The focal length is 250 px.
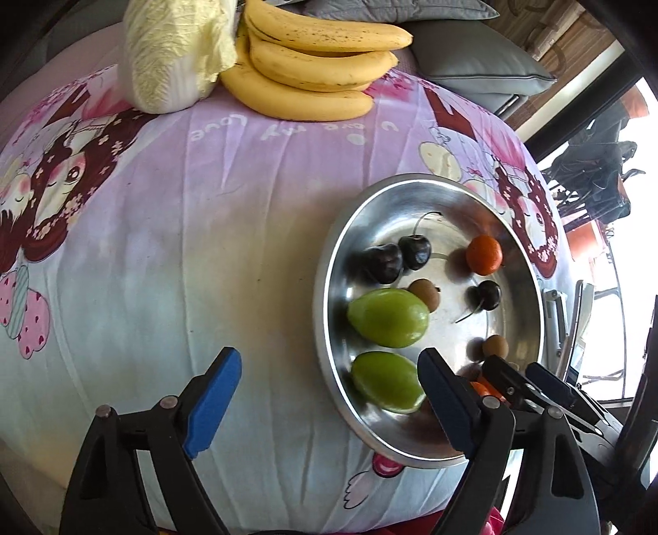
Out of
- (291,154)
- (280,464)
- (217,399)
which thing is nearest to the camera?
(217,399)

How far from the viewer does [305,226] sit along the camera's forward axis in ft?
0.592

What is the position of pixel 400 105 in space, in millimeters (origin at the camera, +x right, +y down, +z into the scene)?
(94, -231, 259)

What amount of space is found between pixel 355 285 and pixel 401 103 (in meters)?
0.265

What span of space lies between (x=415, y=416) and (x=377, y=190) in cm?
17.0

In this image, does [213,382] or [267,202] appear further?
[267,202]

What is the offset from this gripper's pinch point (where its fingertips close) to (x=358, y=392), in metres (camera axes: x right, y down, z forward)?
(0.019, 0.033, 0.015)

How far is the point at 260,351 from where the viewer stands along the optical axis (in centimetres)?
15.1

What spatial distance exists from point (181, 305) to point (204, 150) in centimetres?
13.2

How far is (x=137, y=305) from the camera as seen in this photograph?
0.137 m

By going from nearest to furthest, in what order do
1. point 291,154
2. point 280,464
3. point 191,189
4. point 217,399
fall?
point 217,399 < point 280,464 < point 191,189 < point 291,154

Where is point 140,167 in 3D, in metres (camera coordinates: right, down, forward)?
(-0.163, -0.101, 0.158)

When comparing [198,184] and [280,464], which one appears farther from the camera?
[198,184]

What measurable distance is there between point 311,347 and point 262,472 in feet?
0.309

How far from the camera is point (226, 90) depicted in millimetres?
197

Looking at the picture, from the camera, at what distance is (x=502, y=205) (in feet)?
0.808

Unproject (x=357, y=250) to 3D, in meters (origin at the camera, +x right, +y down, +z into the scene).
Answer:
(0.021, -0.023, 0.176)

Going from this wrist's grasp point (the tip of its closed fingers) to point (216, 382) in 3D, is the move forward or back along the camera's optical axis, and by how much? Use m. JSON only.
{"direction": "back", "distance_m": 0.047}

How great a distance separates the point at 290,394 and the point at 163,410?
0.095 m

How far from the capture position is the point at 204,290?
6.01 inches

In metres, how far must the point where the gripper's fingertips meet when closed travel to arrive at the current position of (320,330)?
0.011

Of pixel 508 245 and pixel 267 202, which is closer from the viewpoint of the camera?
pixel 267 202

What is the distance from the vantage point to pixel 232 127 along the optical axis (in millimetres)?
187

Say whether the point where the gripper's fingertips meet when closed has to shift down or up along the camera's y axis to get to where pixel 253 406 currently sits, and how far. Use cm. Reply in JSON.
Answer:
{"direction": "down", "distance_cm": 4.3}

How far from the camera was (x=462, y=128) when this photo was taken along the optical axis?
11.17 inches

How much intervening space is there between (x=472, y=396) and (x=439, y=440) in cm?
11.9

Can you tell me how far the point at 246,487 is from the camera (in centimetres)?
12.1
